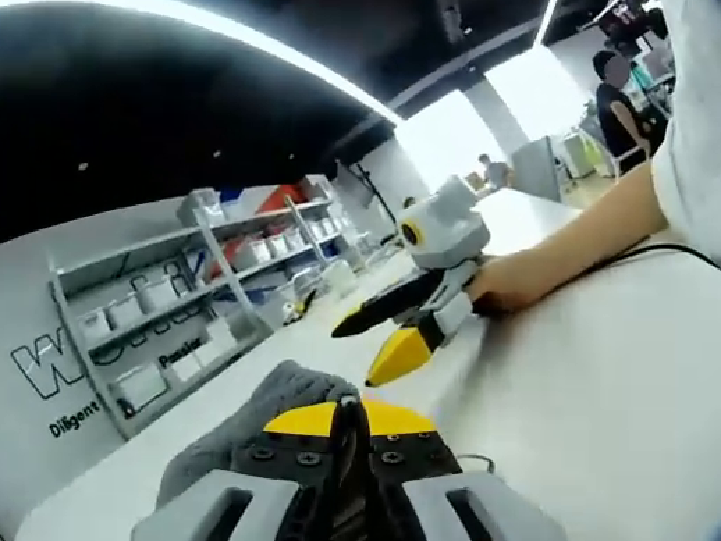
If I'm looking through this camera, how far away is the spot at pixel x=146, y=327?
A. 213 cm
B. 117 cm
A.

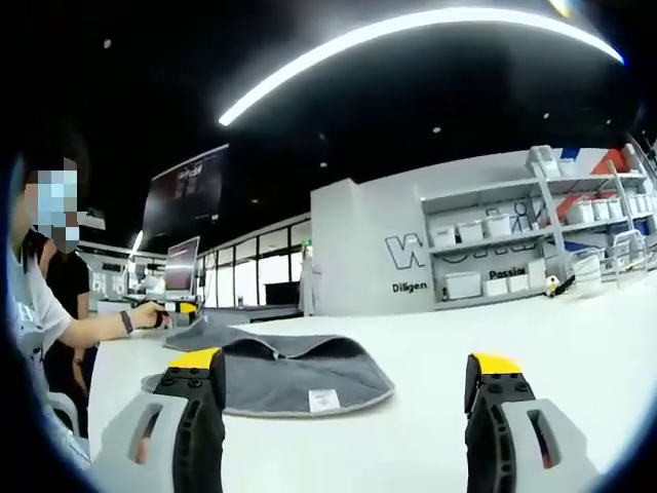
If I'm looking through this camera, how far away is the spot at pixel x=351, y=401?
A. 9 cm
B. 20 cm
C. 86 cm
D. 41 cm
B.

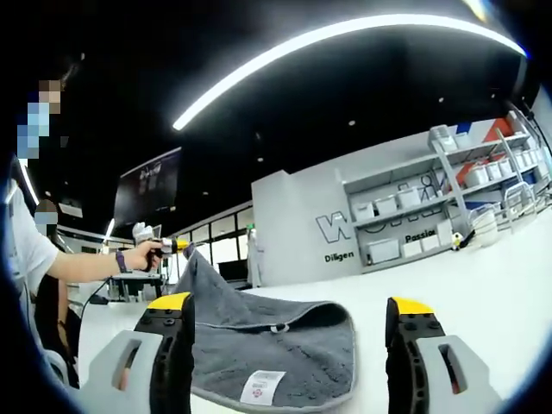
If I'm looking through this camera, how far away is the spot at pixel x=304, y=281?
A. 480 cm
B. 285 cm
B.

